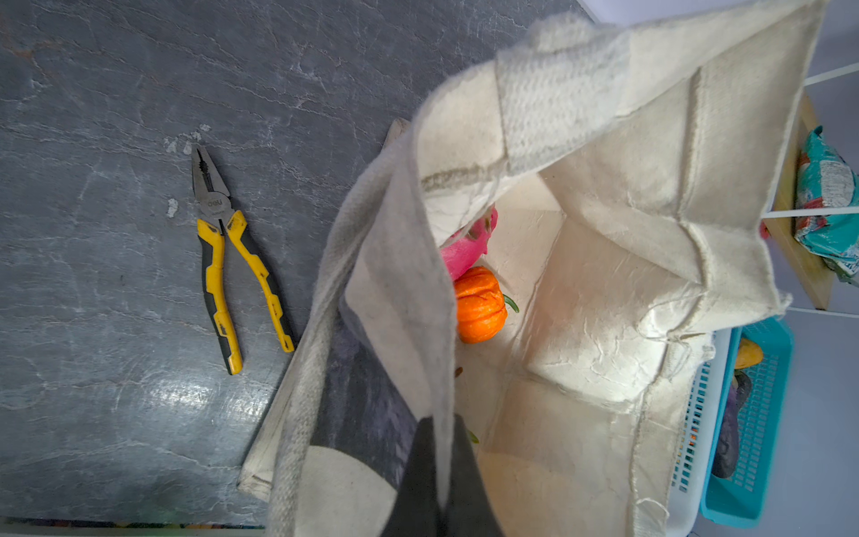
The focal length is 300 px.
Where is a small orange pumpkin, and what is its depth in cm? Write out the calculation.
Pixel: (481, 310)
Opposite edges: (478, 266), (484, 340)
Apparent size = √((484 − 478)² + (340 − 266)²) = 74 px
True size ≈ 6.9 cm
Distance from the camera = focal length × true size / apparent size = 300 × 6.9 / 74 = 28.0 cm
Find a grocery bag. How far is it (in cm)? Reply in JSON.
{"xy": [657, 144], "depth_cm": 14.5}
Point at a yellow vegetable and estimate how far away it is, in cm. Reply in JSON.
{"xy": [750, 355], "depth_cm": 60.2}
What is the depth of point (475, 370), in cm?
33.8
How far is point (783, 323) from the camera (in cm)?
58.2
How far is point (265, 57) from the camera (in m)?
0.273
